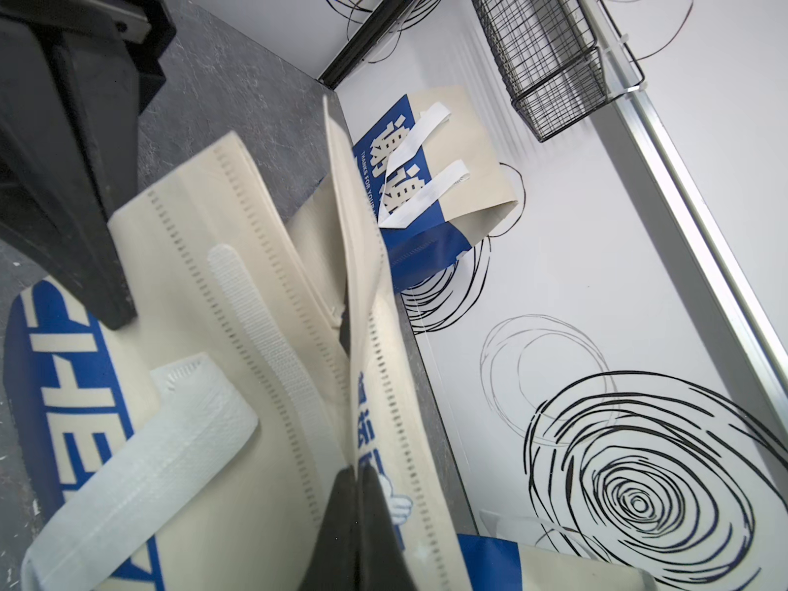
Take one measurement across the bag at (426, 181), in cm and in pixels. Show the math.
Real size ≈ 21.5 cm
Edges: (393, 106), (459, 254)
Apparent size = √((459 - 393)² + (254 - 106)²) = 162 px
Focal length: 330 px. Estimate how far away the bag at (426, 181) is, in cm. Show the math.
Distance from the camera = focal length · real size / apparent size = 330 · 21.5 / 162 = 43.8 cm
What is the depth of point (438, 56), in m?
0.643
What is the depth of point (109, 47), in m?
0.101
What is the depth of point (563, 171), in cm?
52.0
